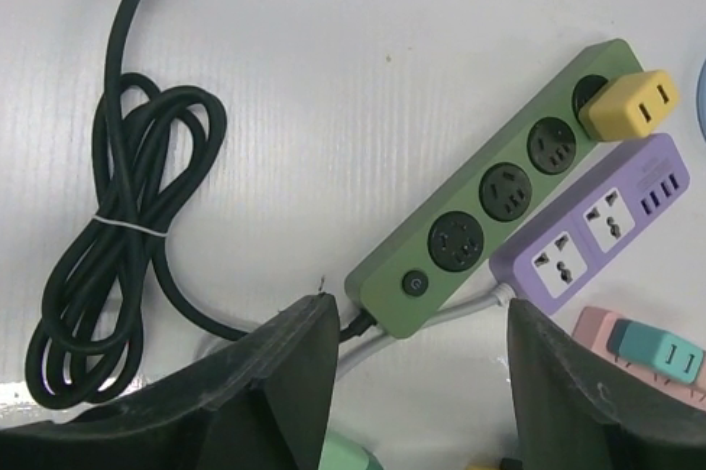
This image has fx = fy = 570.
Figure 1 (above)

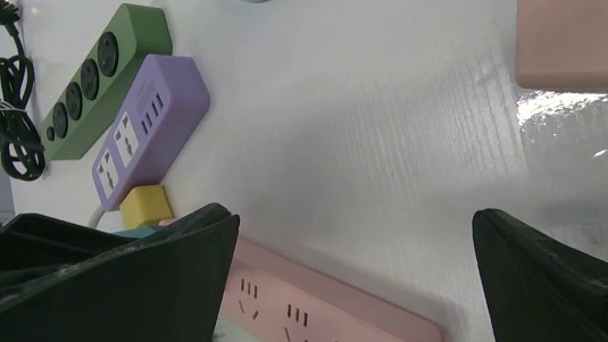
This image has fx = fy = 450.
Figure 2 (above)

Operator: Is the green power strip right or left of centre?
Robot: left
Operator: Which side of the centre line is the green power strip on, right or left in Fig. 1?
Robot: right
